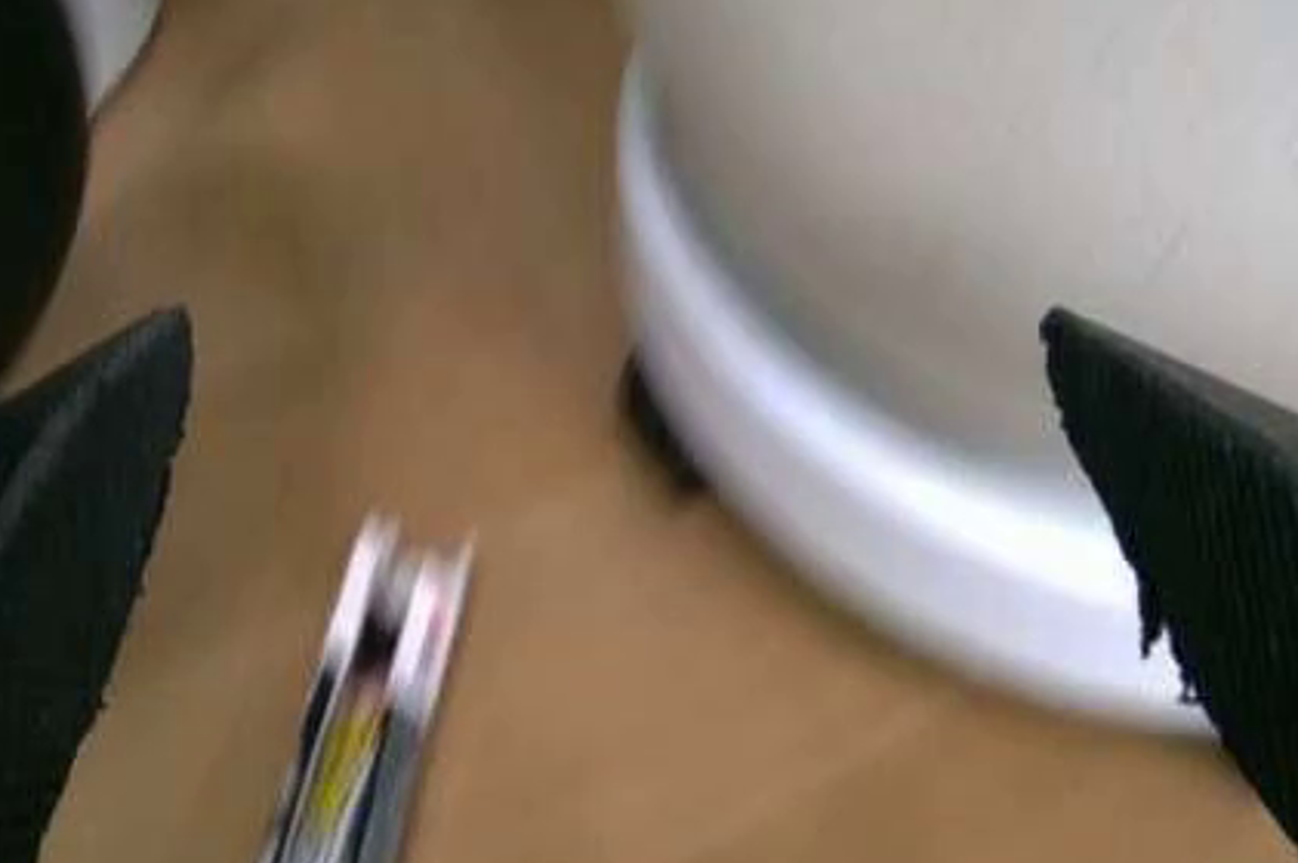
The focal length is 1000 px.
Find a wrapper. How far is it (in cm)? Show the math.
Pixel: (356, 759)
Edge pixels: (299, 751), (418, 784)
Span in the image = sqrt((418 - 299)^2 + (784 - 751)^2) = 123 px
Real span ≈ 5.2 cm
Distance = focal length * real span / span in the image = 1000 * 5.2 / 123 = 42.3 cm
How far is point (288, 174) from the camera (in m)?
0.665
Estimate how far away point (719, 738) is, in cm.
41.6
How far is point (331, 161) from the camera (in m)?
0.670
